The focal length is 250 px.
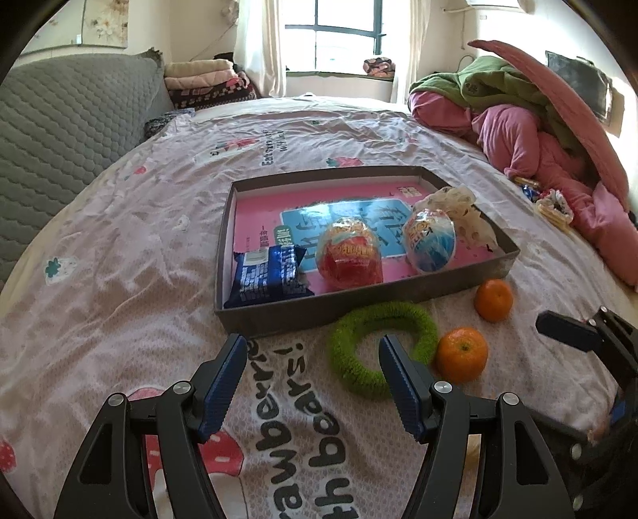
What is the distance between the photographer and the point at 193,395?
0.230 ft

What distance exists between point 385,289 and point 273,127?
626 mm

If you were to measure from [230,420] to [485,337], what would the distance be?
20.3cm

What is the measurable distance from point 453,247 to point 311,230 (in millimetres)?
154

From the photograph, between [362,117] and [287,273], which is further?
[362,117]

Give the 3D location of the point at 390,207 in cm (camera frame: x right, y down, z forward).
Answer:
(9.9, -8.8, 30.8)

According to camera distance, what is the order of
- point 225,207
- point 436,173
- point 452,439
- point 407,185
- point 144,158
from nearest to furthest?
point 452,439, point 225,207, point 407,185, point 436,173, point 144,158

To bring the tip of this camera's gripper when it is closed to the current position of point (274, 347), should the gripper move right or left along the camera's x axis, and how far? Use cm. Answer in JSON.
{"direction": "left", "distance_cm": 3.0}

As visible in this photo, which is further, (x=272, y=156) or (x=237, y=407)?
(x=272, y=156)

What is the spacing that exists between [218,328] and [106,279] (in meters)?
0.168

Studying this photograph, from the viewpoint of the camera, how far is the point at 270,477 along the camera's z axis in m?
0.108

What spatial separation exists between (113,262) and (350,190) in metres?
0.338

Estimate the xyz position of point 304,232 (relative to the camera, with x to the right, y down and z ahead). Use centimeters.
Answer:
(-1.2, -4.6, 27.2)

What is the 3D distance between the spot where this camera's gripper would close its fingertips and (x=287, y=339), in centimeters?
5.8

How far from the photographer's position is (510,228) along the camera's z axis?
28.6cm

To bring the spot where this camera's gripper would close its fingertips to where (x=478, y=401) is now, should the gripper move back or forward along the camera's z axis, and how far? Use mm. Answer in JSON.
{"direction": "back", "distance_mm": 64}

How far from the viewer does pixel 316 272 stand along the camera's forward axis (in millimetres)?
226

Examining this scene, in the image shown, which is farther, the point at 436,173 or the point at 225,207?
the point at 436,173

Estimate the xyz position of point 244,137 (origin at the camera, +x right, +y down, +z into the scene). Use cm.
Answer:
(-18.1, -34.8, 54.2)

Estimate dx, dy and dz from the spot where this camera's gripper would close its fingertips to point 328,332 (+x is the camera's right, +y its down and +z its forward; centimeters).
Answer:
(1.0, 1.0, 5.3)

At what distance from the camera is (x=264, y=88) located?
1.905 m

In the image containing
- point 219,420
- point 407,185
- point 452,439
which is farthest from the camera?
point 407,185

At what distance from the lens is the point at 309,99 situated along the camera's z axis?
1211 millimetres

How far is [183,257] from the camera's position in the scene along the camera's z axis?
24.1 centimetres

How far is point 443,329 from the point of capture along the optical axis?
17.7 cm

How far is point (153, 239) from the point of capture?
0.256 meters

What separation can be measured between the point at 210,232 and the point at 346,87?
2.937m
